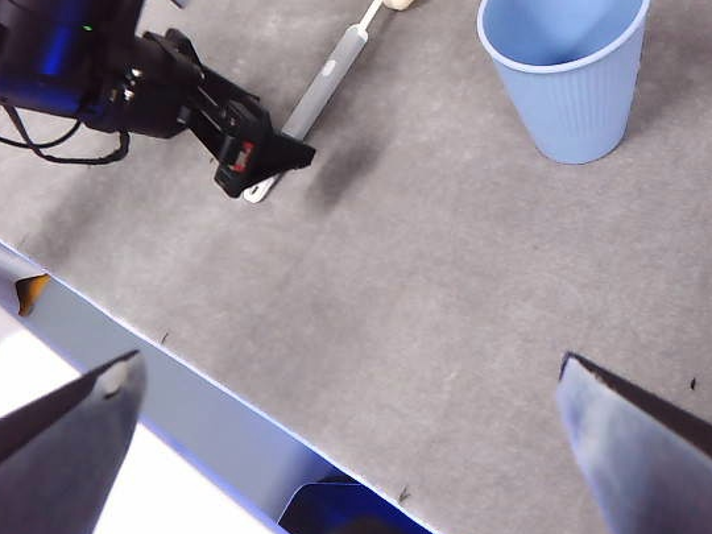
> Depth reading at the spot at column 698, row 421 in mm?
101
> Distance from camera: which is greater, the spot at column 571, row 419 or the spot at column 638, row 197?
spot at column 638, row 197
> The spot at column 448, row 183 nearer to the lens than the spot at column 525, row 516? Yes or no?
No
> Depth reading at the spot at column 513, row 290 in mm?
357
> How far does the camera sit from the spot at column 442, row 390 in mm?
352
